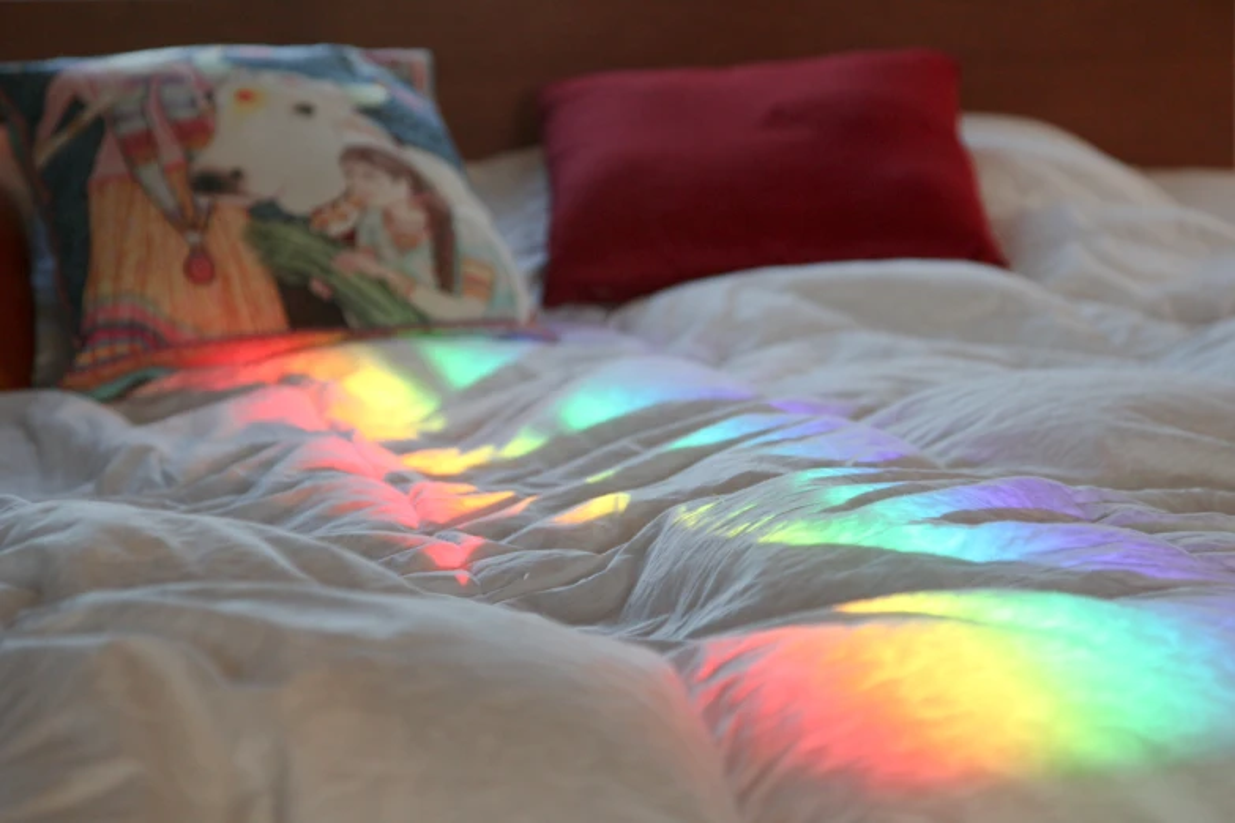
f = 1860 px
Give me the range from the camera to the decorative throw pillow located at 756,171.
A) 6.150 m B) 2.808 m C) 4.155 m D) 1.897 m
D)
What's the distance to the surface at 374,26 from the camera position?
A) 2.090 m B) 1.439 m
A)
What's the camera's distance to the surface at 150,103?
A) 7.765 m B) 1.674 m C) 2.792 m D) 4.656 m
B)
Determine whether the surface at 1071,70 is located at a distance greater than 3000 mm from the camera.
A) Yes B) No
B)
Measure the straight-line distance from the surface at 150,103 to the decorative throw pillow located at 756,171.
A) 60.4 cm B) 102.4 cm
A)
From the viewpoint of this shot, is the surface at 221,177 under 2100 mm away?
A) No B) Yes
B)
